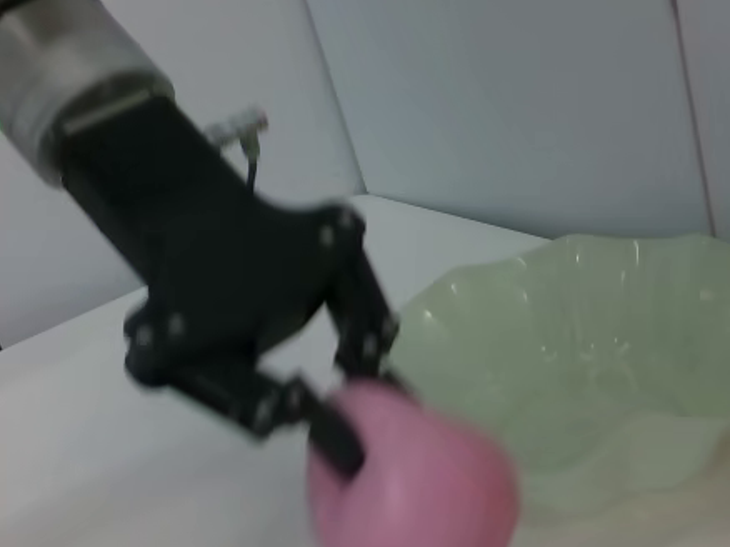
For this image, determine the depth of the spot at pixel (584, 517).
44.6 cm
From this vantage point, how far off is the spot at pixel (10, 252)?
86.0 cm
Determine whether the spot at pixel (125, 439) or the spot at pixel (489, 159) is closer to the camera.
the spot at pixel (125, 439)
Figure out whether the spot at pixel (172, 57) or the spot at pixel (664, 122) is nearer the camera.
the spot at pixel (664, 122)
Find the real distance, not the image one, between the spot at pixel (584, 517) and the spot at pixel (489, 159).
40.1 cm
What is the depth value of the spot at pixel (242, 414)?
31.0 cm
